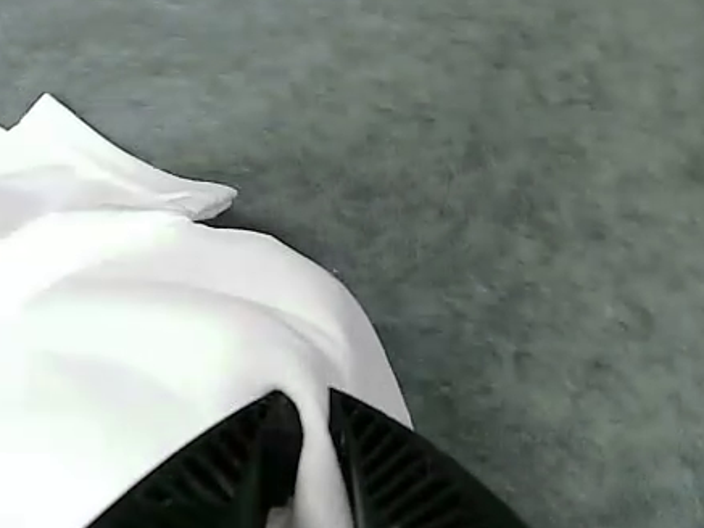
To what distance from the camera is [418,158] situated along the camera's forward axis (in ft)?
1.054

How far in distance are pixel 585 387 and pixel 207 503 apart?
24.3 centimetres

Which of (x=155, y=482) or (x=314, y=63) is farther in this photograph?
(x=314, y=63)

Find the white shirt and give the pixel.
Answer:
[87,379]

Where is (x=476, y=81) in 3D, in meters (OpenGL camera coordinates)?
(0.055, 0.081, -0.329)

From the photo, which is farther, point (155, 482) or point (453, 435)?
point (453, 435)

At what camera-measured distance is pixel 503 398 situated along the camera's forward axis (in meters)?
0.307

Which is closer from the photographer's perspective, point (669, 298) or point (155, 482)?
point (155, 482)

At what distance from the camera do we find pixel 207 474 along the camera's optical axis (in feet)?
0.345

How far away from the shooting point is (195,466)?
10.7 centimetres

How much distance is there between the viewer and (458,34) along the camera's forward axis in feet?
1.090

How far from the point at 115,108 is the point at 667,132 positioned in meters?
0.242

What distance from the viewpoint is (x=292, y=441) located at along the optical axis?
12.2 cm

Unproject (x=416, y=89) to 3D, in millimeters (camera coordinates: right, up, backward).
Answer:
(28, 77, -326)

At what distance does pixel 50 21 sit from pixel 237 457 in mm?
270

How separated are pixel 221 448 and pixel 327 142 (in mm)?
223

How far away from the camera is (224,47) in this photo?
1.054ft

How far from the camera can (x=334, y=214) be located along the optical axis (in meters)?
0.314
